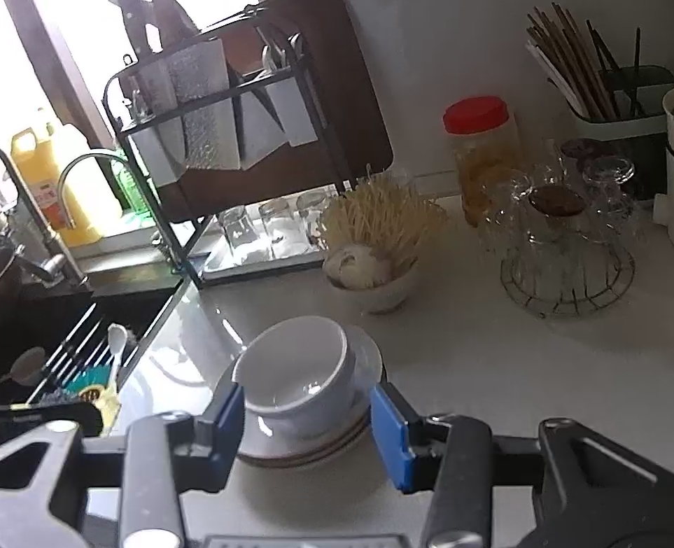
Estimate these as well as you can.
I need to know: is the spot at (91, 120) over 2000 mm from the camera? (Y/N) N
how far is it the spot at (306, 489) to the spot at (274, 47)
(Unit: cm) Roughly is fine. roughly 51 cm
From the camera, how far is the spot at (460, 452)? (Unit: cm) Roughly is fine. It's about 8 cm away.
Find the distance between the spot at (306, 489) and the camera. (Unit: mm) I'd say 453 mm.
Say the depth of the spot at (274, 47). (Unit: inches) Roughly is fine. 24 in, roughly.
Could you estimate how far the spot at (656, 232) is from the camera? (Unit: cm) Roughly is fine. Maybe 58 cm.
